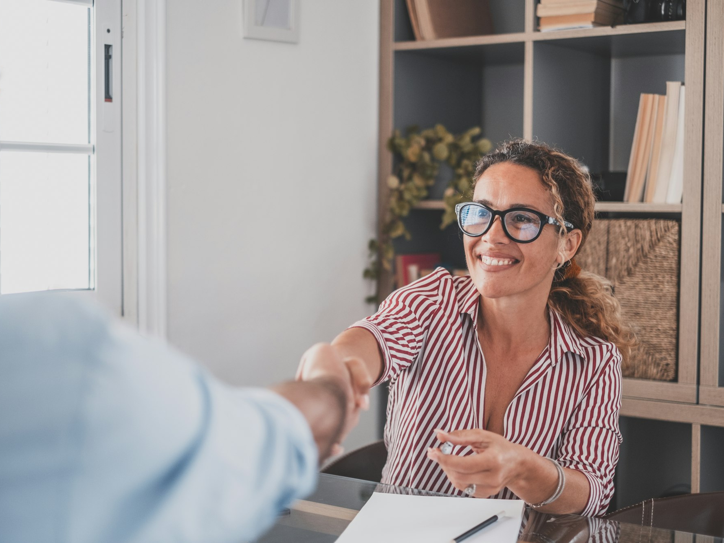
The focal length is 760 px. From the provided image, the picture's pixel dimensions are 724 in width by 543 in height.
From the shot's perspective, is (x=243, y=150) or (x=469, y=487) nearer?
(x=469, y=487)

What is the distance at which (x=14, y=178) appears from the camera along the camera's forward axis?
1879mm

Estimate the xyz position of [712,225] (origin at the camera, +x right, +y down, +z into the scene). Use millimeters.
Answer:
(1060, -138, 2295)

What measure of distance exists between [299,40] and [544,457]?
1.64m

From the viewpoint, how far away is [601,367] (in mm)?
1588

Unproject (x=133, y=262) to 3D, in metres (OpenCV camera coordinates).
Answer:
(-0.64, -0.03, 2.12)

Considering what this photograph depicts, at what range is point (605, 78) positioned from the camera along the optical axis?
2.81 meters

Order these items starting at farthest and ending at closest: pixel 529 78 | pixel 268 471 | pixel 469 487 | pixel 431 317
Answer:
pixel 529 78
pixel 431 317
pixel 469 487
pixel 268 471

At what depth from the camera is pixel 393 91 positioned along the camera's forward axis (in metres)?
2.79

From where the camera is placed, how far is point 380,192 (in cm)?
284

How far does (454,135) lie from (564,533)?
6.76 ft

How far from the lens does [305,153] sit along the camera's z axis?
2.55 m

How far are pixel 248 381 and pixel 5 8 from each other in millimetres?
1245

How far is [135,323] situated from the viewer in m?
2.13

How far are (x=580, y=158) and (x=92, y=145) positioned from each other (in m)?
1.67

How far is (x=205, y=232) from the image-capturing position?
226cm

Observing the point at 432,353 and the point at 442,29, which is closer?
the point at 432,353

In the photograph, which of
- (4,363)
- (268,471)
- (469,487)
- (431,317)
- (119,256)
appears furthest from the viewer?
(119,256)

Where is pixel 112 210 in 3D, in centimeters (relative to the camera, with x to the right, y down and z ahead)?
(-69, -17, 209)

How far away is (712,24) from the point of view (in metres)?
2.27

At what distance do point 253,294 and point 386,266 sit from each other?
60 cm

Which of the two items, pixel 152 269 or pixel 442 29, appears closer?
pixel 152 269

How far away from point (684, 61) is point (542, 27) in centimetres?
57
